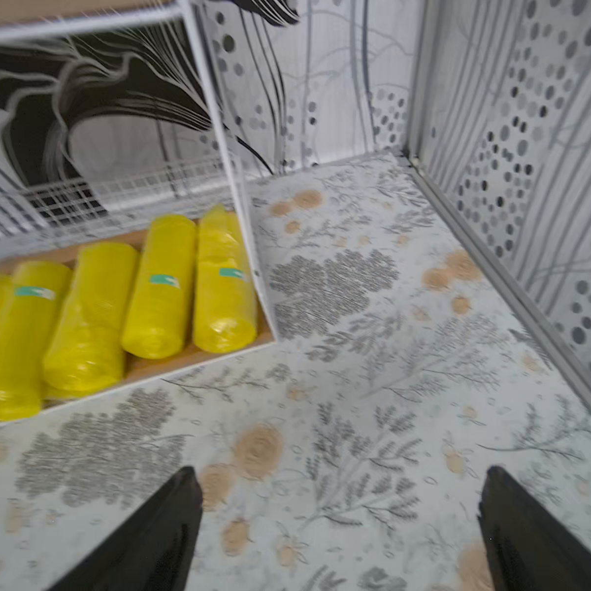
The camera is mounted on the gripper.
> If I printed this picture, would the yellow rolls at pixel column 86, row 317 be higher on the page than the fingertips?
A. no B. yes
B
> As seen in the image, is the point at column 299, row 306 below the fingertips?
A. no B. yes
A
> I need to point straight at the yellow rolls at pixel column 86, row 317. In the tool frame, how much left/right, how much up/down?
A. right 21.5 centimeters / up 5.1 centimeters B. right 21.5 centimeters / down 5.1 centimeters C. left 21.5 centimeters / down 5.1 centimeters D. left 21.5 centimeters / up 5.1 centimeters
C
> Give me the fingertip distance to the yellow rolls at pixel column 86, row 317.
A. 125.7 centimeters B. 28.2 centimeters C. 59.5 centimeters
B
